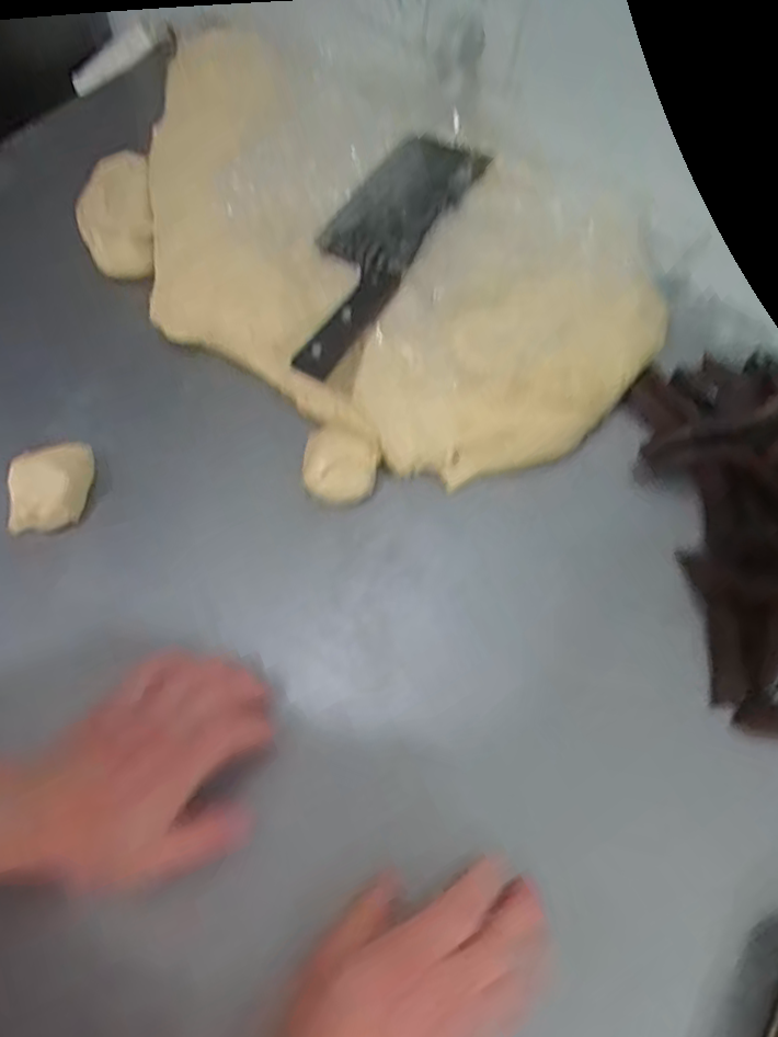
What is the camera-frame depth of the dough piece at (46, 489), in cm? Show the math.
Edge pixels: (51, 446), (51, 533)
Real size across the line of sight ≈ 6.3 cm
Size in pixels = 533 - 446 = 87 px
Focal length ≈ 750 px
Depth = focal length * real size / size in pixels = 750 * 6.3 / 87 = 54.3 cm
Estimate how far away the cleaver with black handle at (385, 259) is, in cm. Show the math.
Edge pixels: (456, 144), (292, 367)
Real size across the line of sight ≈ 22.3 cm
Size in pixels = sqrt((456 - 292)^2 + (367 - 144)^2) = 277 px
Depth = focal length * real size / size in pixels = 750 * 22.3 / 277 = 60.4 cm
